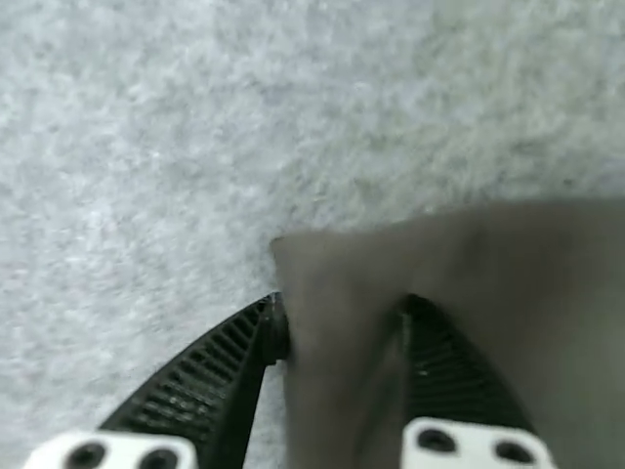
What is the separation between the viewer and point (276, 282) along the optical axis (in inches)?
4.47

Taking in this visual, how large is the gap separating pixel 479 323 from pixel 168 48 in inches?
4.03

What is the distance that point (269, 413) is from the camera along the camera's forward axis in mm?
126

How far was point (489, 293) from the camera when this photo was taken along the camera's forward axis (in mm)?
116

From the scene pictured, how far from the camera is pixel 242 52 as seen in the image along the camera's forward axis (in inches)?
3.81

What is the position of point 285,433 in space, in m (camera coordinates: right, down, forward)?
(-0.005, 0.058, 0.128)

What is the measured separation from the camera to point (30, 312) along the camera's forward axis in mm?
116

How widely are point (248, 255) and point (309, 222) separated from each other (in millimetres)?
18

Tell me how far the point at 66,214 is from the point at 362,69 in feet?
0.255

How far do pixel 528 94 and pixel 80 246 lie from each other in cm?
11.2

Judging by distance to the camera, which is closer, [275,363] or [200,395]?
[200,395]

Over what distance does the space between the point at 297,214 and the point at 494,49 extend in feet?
0.188

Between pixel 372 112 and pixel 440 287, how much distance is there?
48 mm

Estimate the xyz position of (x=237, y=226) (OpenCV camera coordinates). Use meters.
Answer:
(-0.016, -0.001, 0.110)

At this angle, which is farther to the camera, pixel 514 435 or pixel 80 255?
pixel 80 255

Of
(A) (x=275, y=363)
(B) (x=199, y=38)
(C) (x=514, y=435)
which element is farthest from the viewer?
(A) (x=275, y=363)

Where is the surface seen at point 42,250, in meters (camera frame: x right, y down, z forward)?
(-0.064, 0.005, 0.111)

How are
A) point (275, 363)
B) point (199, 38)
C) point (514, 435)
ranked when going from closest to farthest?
point (514, 435)
point (199, 38)
point (275, 363)

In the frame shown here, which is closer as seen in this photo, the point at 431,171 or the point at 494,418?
the point at 494,418

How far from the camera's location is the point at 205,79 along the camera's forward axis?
0.323 feet

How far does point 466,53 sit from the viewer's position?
98 mm

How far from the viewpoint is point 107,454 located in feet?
0.233

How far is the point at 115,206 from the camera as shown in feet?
0.352
